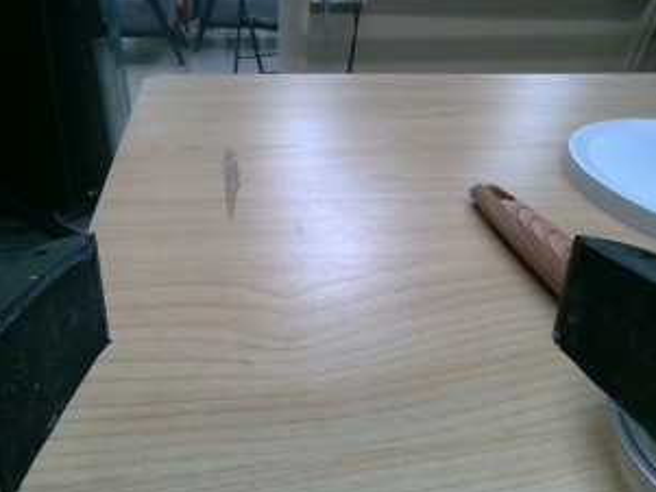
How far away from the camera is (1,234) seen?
1280 millimetres

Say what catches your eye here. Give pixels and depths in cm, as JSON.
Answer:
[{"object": "dark scuff", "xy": [229, 179], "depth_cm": 28.1}]

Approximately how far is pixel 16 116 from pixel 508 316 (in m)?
1.353

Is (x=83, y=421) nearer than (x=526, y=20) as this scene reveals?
Yes

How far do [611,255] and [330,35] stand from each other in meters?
1.527

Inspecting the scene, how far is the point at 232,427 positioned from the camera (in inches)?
5.68

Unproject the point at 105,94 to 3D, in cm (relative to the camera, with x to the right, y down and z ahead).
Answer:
(-62.2, -42.5, 126.4)

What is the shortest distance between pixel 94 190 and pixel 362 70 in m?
0.932

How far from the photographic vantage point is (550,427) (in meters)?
0.158

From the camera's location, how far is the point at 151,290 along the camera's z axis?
192mm

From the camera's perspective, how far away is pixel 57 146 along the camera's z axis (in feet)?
4.043

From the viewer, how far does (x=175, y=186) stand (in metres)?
0.269

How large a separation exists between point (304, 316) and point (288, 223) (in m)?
0.070

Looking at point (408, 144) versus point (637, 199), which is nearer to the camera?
point (637, 199)

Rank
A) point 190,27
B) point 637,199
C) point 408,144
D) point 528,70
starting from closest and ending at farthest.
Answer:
point 637,199 < point 408,144 < point 528,70 < point 190,27

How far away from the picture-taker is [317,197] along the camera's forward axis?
27.2cm

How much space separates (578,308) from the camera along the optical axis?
9.6 centimetres

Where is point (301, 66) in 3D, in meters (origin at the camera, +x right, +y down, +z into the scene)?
(-0.087, -0.583, 1.529)
